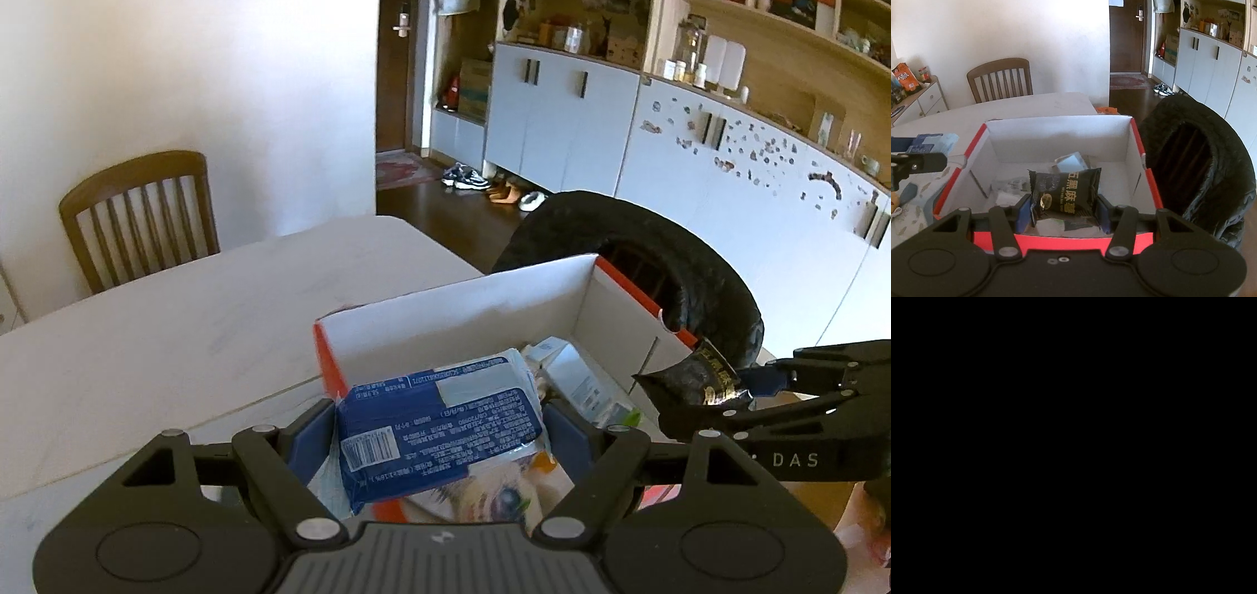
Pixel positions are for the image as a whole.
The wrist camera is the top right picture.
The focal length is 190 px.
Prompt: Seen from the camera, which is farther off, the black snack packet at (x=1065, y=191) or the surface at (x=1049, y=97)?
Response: surface at (x=1049, y=97)

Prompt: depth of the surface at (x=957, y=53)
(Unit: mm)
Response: 1005

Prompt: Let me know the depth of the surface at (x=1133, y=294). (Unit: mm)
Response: 37

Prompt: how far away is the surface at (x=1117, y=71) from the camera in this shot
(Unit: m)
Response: 2.864

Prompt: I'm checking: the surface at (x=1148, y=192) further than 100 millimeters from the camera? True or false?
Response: True.

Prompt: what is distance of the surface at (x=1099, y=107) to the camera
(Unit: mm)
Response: 1466

